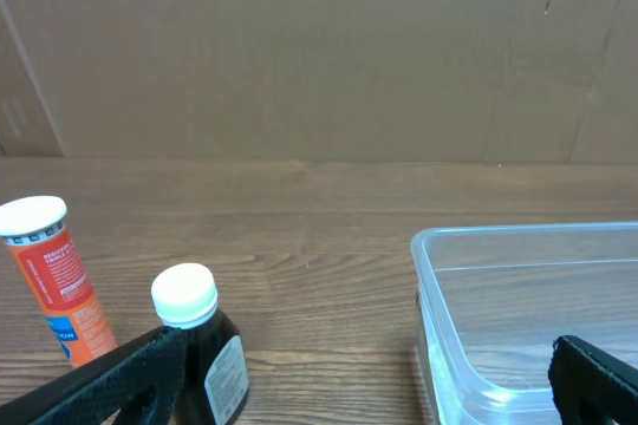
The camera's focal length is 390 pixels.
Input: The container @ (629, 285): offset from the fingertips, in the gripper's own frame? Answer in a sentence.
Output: In the gripper frame, the offset from the fingertips to the container @ (629, 285) is 20.8 cm right, 11.1 cm down and 17.5 cm forward.
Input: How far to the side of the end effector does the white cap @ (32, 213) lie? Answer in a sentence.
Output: The off-center distance of the white cap @ (32, 213) from the gripper centerline is 18.0 cm left.
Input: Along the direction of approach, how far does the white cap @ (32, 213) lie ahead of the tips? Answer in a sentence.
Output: The approach depth from the fingertips to the white cap @ (32, 213) is about 11.3 cm.
